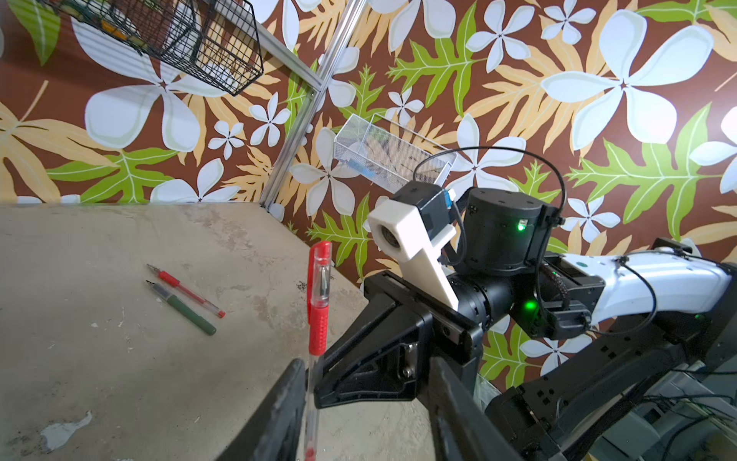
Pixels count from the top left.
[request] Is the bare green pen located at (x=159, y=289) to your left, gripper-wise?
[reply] yes
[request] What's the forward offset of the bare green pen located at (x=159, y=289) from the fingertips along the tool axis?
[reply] Roughly 23.3 cm ahead of the tips.
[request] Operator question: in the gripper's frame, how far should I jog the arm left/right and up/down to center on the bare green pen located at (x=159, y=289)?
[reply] Move 29.9 cm left and 15.4 cm down.
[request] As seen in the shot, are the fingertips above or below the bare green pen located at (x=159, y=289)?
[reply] In the shot, the fingertips are below the bare green pen located at (x=159, y=289).
